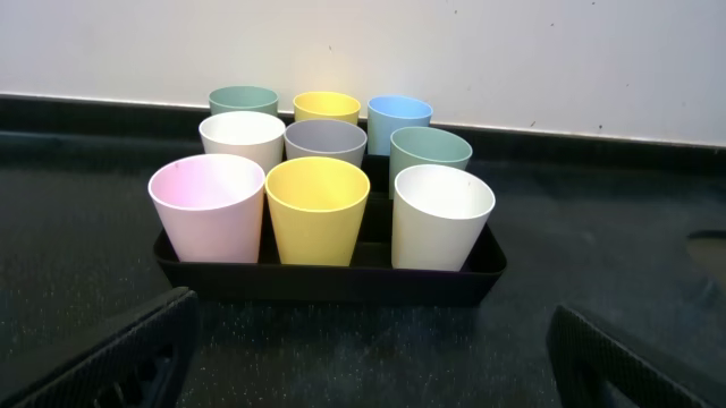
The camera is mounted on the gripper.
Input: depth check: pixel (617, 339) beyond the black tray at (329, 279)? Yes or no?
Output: no
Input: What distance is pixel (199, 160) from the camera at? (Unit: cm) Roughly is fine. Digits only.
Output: 27
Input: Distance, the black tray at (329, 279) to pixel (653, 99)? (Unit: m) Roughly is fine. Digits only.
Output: 0.53
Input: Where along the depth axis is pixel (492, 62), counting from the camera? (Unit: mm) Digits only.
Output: 461
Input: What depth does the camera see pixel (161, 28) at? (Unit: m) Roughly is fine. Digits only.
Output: 0.42
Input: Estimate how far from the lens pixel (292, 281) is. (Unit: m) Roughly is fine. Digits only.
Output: 0.27
